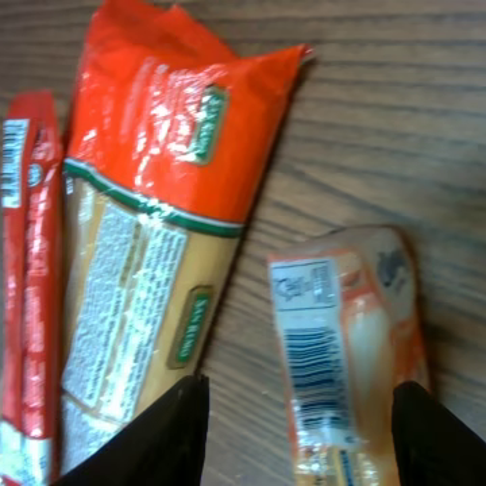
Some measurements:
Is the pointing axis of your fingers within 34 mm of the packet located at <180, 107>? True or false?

false

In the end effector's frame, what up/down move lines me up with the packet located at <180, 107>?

up by 53 mm

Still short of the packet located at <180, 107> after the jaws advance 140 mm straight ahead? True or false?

false

